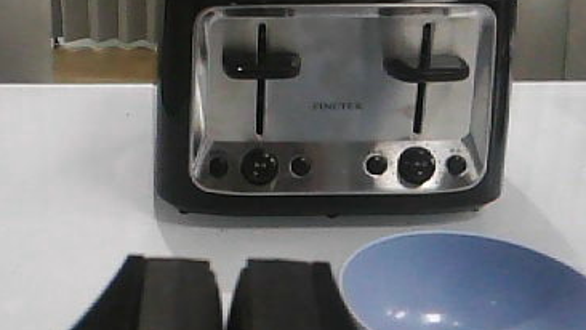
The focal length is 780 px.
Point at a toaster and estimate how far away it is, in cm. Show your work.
Location: (335, 77)
Edges: (160, 79), (508, 85)
Size in the image = sqrt((508 - 160)**2 + (85 - 79)**2) = 348 px
True size ~ 24.9 cm
Distance from the camera = focal length * true size / size in the image = 780 * 24.9 / 348 = 55.8 cm
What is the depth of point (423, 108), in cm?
56.3
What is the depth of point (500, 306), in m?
0.44
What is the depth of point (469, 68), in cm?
55.5
